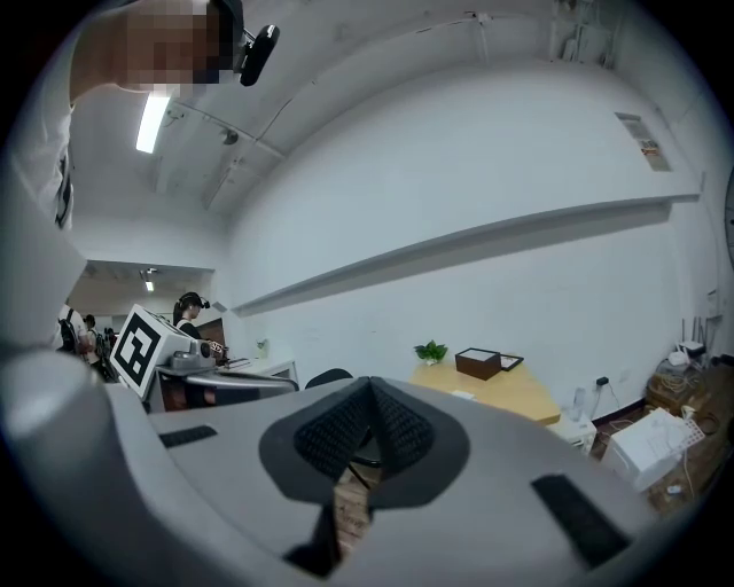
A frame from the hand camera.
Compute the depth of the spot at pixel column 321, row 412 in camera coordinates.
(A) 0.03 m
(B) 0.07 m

(B) 0.07 m

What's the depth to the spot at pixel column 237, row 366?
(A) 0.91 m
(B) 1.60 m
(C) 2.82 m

(B) 1.60 m

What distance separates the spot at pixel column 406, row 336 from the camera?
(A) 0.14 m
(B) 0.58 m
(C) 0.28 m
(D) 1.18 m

(D) 1.18 m

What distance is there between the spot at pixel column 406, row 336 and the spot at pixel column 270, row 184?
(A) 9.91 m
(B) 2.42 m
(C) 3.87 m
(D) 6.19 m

(B) 2.42 m

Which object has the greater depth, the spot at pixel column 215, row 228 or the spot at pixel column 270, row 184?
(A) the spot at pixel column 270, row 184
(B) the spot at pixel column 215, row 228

(B) the spot at pixel column 215, row 228

